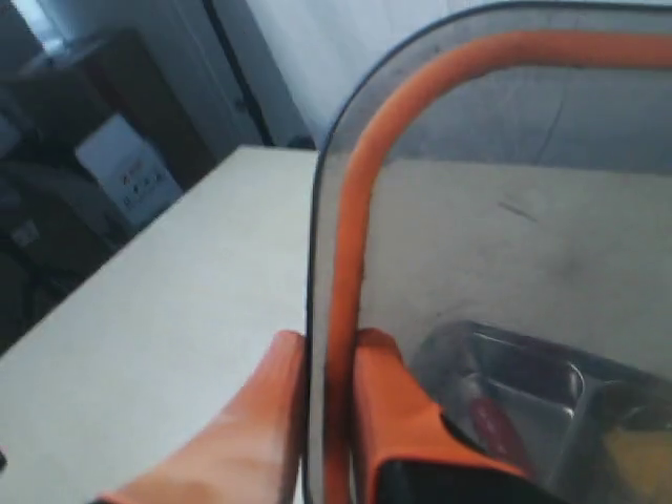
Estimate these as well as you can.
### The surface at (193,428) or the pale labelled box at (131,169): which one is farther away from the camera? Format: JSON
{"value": "pale labelled box at (131,169)"}

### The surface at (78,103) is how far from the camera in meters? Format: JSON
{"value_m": 1.75}

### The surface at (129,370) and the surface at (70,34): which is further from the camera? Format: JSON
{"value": "surface at (70,34)"}

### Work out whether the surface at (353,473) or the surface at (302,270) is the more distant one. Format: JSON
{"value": "surface at (302,270)"}

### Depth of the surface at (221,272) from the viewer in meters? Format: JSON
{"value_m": 0.77}

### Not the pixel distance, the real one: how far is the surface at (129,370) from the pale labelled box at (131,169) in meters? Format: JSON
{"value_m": 1.08}

